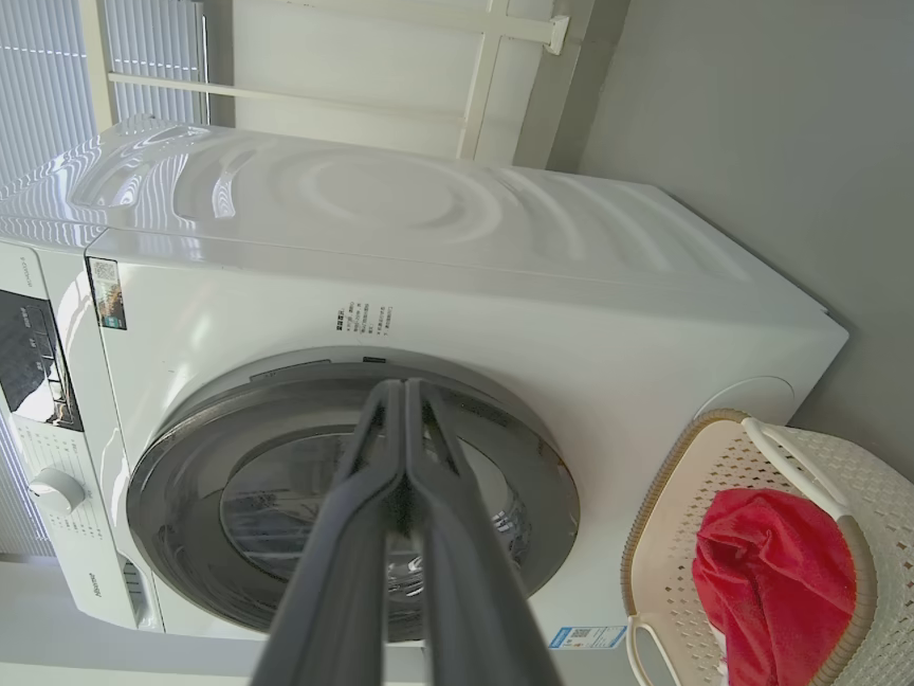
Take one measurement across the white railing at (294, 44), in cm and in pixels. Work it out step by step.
True size: about 91.9 cm
Opposite edges: (85, 44), (562, 44)
Size in pixels = 562 - 85 = 477 px
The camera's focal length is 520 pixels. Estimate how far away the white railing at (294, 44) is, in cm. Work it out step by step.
Depth = focal length * true size / size in pixels = 520 * 91.9 / 477 = 100.2 cm
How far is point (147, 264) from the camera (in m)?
0.41
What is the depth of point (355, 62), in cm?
109.2
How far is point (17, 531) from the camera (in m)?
1.83
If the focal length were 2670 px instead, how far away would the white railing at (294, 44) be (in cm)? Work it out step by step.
Depth = focal length * true size / size in pixels = 2670 * 91.9 / 477 = 514.4 cm
